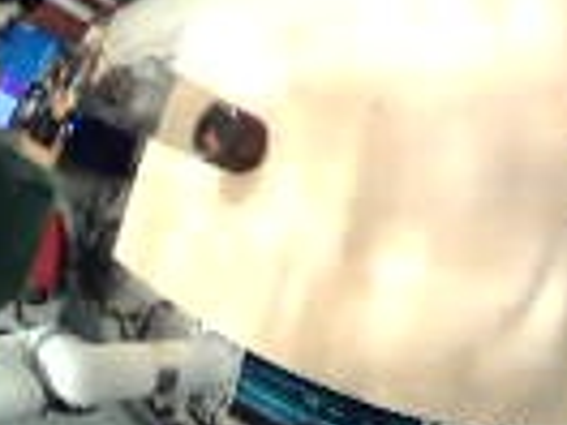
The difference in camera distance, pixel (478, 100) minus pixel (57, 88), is -92 centimetres.
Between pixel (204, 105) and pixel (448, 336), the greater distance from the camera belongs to pixel (204, 105).
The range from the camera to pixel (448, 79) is 41 centimetres.
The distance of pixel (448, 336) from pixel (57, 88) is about 173 centimetres.
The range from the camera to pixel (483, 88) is 38 centimetres.
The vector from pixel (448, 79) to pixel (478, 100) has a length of 6 centimetres.
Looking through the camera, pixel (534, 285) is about 34 centimetres away.
